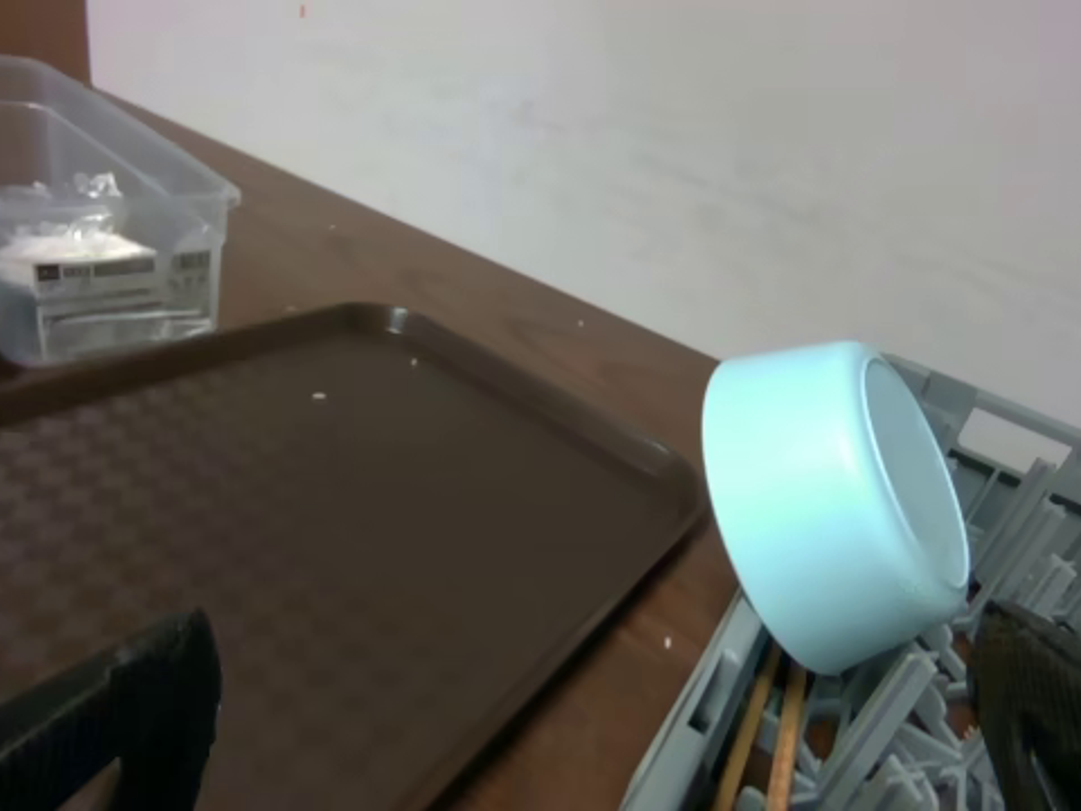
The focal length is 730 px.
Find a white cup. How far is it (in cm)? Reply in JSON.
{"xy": [827, 480], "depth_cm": 21.3}
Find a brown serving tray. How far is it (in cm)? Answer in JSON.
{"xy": [314, 474], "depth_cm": 38.0}
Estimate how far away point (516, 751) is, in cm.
27.6
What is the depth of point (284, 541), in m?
0.335
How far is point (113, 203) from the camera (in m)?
0.375
